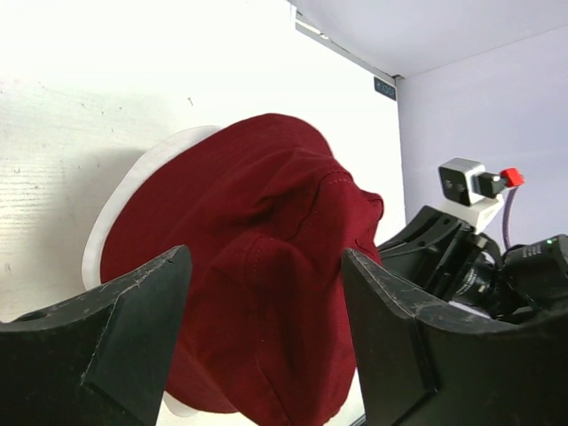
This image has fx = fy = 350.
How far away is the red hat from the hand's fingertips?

4.1 cm

